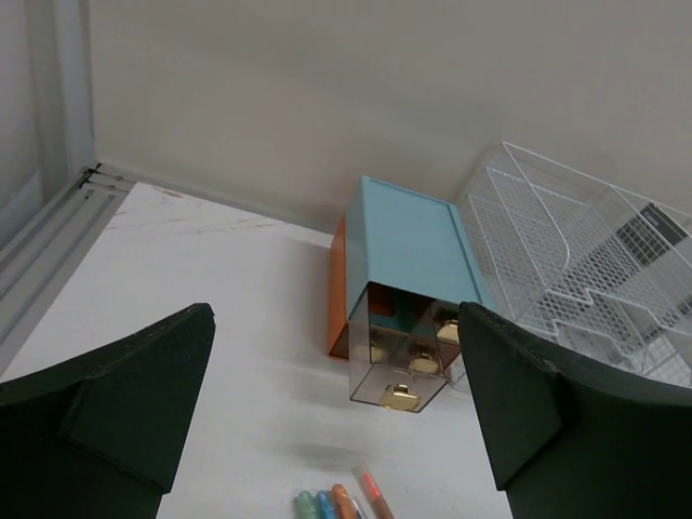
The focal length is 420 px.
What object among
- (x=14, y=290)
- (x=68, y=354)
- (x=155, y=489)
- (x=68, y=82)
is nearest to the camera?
(x=155, y=489)

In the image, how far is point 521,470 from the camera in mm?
93

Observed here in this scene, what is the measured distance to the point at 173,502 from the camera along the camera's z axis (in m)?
0.370

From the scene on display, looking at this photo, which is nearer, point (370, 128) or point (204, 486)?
point (204, 486)

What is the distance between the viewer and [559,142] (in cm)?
67.1

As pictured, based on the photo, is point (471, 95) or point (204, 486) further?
point (471, 95)

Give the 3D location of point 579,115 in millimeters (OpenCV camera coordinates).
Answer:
(352, -230, 641)

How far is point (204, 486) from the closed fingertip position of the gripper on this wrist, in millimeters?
330

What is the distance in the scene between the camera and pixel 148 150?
0.677 metres

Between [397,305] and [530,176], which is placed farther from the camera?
[530,176]

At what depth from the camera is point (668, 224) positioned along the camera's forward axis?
0.652 m

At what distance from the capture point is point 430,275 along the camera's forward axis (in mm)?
507

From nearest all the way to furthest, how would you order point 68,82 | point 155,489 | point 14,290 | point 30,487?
point 30,487 < point 155,489 < point 14,290 < point 68,82

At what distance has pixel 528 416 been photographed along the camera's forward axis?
8.9 cm

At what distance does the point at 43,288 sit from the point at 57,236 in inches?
3.73

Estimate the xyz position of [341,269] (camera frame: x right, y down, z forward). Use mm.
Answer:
(-11, 6, 596)

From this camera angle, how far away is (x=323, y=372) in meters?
0.528

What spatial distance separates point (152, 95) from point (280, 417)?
49.4cm

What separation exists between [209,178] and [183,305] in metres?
0.270

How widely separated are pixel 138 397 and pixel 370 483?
403mm

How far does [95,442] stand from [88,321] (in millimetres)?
455

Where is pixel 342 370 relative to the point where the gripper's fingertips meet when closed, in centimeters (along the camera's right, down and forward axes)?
(-0.3, 11.7, 39.0)

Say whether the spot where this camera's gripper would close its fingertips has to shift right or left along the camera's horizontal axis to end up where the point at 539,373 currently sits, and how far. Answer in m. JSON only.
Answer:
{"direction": "right", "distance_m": 0.044}

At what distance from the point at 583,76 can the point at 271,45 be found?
444mm

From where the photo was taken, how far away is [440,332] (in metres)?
0.494

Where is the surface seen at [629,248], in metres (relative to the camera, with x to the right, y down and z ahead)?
(0.465, -0.029, 0.694)

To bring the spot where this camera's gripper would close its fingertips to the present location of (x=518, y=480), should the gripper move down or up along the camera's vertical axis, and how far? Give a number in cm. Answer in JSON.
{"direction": "down", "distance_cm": 3.3}
